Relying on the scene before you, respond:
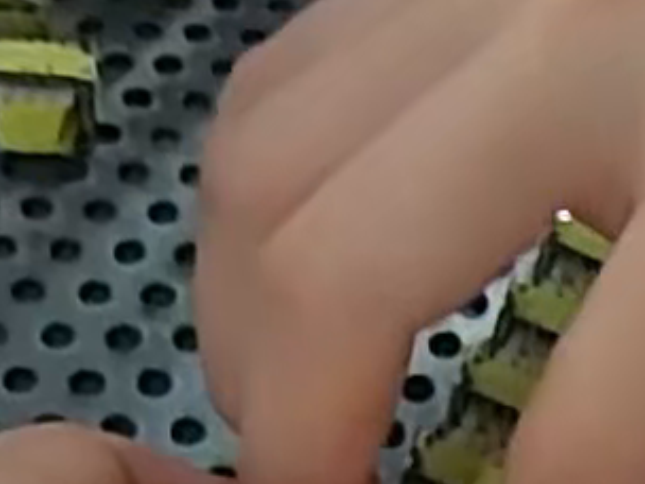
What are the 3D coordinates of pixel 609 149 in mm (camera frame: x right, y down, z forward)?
(31, -10, 175)

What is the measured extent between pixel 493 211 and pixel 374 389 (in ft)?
0.076

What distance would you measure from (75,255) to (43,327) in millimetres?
16

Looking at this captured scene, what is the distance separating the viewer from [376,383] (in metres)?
0.177

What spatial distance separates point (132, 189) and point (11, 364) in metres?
0.040

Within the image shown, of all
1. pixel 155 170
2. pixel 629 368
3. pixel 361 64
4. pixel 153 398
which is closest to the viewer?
pixel 629 368

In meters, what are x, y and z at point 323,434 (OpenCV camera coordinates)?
(0.000, 0.021, 0.179)

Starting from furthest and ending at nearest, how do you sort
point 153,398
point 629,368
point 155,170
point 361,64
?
point 155,170, point 153,398, point 361,64, point 629,368

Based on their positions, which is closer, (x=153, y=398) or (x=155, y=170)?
(x=153, y=398)

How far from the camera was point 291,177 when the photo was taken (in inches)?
7.26

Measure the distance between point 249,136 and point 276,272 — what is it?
0.021 m

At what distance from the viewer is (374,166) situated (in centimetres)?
17.8

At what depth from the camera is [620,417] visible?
17.2 cm

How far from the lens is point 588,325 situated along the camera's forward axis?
0.175m

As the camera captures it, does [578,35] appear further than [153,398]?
No

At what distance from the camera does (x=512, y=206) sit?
0.571 feet

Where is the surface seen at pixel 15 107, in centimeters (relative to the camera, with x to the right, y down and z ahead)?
(-4.9, -2.1, 27.0)

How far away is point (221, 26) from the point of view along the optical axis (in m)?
0.306

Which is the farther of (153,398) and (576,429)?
(153,398)

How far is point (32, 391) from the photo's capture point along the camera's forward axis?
250mm

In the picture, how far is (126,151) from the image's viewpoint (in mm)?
283

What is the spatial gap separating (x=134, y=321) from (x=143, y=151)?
3.6cm
